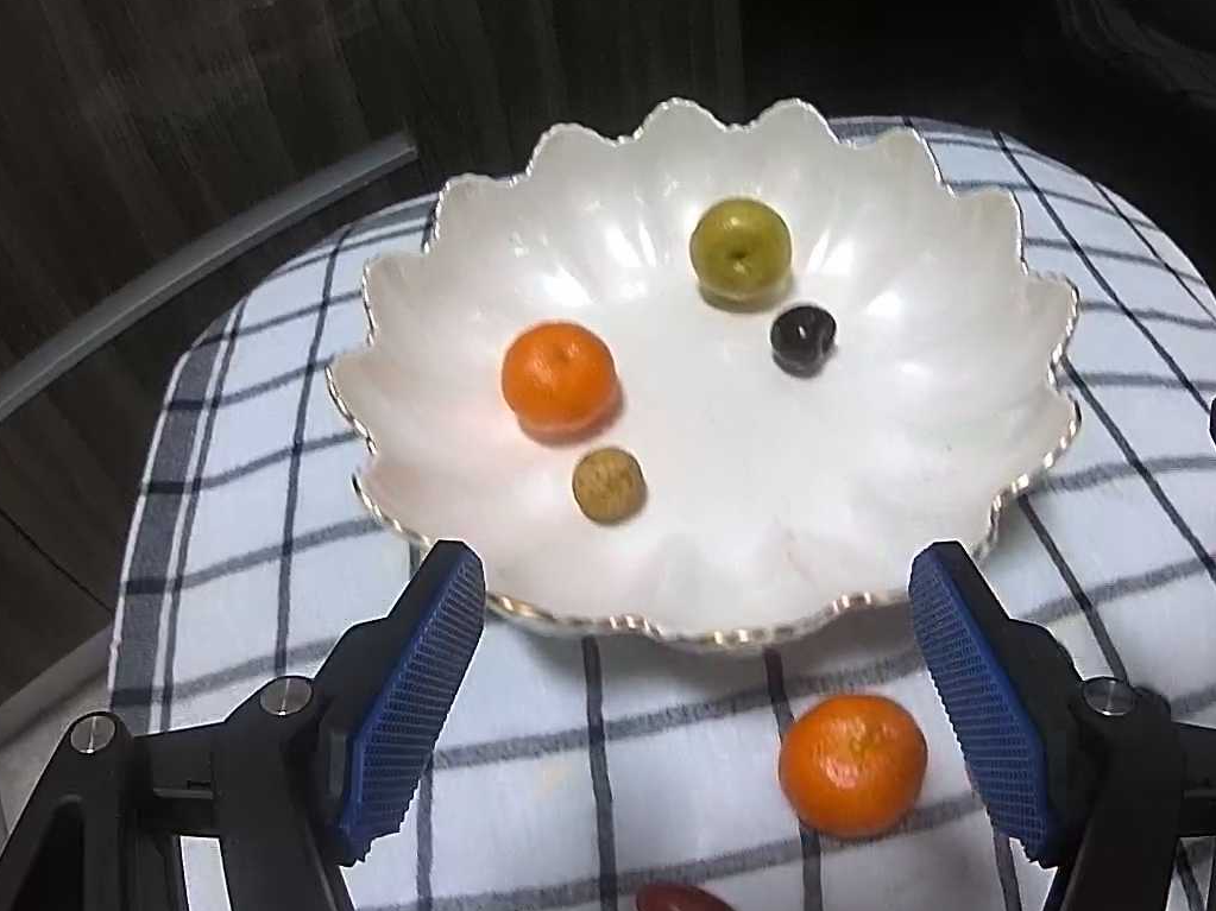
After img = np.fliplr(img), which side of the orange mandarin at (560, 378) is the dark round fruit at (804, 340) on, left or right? left
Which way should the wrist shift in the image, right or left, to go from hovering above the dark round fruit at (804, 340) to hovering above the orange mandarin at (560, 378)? left
